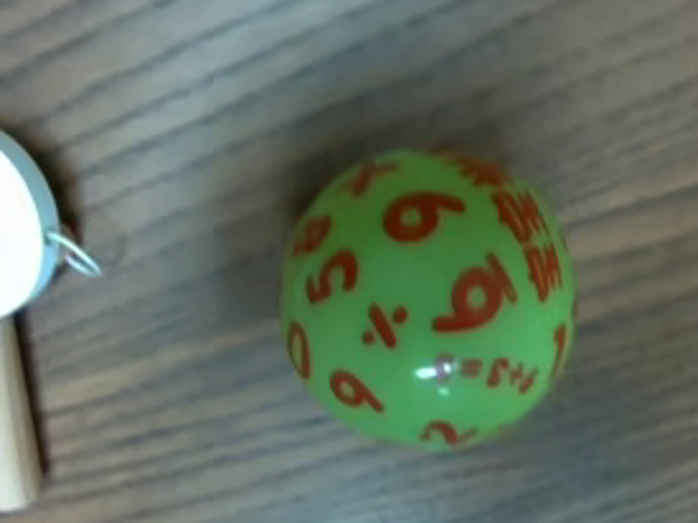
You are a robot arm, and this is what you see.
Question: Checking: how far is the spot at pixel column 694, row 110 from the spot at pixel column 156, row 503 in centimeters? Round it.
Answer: Around 18 cm

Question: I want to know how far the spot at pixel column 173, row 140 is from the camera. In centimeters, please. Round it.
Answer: Around 21 cm

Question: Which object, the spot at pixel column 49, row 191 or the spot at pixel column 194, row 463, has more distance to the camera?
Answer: The spot at pixel column 194, row 463

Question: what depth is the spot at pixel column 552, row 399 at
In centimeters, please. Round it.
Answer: Around 23 cm

